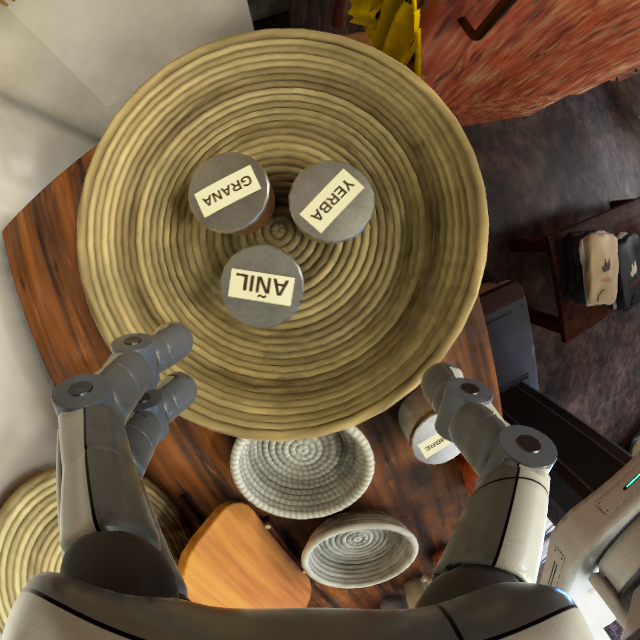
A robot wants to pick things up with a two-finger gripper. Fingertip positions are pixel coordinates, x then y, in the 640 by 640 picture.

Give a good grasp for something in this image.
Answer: [[205, 237], [268, 160]]

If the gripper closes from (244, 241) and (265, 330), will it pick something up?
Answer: Yes

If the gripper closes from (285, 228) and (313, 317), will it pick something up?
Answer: No

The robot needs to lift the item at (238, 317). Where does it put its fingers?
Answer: [[232, 251], [306, 307]]

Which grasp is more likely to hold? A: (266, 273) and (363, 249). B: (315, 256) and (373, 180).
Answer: B

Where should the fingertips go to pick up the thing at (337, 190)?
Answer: [[282, 188], [376, 226]]

